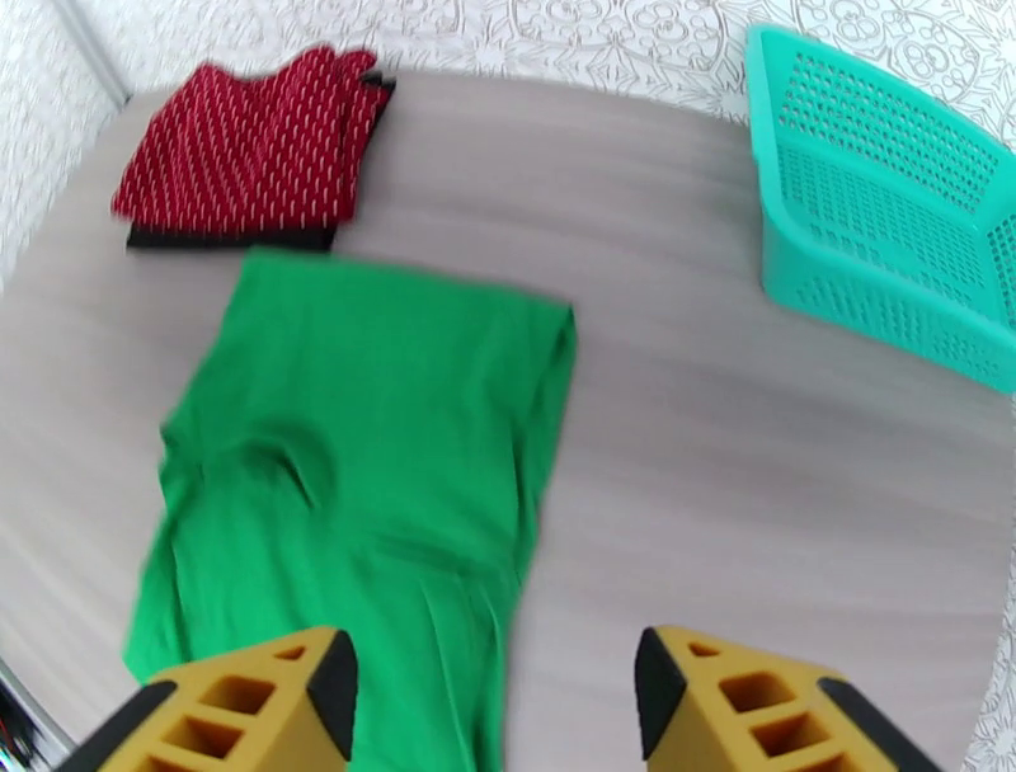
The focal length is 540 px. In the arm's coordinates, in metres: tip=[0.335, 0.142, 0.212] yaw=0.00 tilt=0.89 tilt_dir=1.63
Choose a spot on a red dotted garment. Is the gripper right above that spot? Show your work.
Red dotted garment: pixel (243, 153)
Where the gripper would land: (538, 627)
Offset right in the picture ~ -0.228 m
Offset up in the picture ~ 0.342 m
Picture right, in the arm's axes = (cos(yaw), sin(yaw)) = (cos(0.00), sin(0.00)) = (1.000, 0.000)
Picture up, in the arm's axes = (-sin(yaw), cos(yaw)) = (0.000, 1.000)
Move = offset right * picture right + offset up * picture up = -0.228 * (1.000, 0.000) + 0.342 * (0.000, 1.000) = (-0.228, 0.342) m
Goal = tip + move = (0.335, 0.142) + (-0.228, 0.342) = (0.107, 0.484) m
Distance to move = sqrt((-0.228)**2 + 0.342**2) = 0.411 m
Lined up (within 0.02 m)? 0.411 >= 0.02, so no
